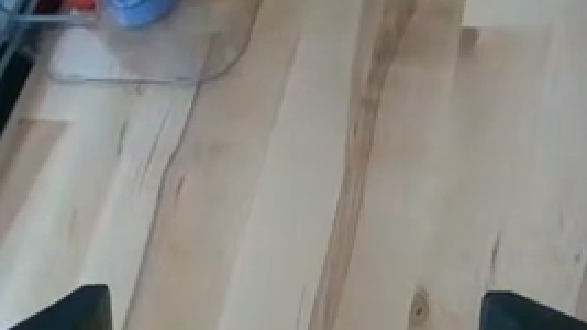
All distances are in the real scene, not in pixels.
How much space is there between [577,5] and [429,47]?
7.3 centimetres

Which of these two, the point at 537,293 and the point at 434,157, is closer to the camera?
the point at 537,293

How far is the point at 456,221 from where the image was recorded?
0.329 metres

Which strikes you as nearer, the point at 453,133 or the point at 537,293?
the point at 537,293

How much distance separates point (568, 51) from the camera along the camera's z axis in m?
0.356

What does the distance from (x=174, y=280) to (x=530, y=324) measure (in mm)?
278

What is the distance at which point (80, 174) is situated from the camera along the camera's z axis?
15.95 inches

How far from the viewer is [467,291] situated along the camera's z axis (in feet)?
1.022

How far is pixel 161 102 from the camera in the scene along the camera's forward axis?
1.358 feet

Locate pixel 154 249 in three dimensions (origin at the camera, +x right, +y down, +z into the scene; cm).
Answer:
(-7.3, 4.4, 36.6)

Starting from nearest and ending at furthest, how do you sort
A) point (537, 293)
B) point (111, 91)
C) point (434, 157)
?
point (537, 293) < point (434, 157) < point (111, 91)

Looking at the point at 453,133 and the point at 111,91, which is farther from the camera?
the point at 111,91

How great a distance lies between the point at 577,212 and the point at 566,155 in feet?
0.094

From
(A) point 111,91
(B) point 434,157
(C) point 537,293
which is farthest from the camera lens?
(A) point 111,91

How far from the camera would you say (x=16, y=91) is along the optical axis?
17.76 inches

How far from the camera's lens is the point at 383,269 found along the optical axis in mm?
327

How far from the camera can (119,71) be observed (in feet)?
1.431

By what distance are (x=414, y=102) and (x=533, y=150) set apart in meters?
0.063

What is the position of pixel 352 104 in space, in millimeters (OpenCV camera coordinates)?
(30, -31, 376)

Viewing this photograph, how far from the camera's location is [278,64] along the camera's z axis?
1.323 feet

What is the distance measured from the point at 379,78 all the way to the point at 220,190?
101mm

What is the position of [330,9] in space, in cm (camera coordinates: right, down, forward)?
(2.0, -8.7, 41.1)

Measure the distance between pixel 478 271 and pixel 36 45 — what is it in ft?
0.956
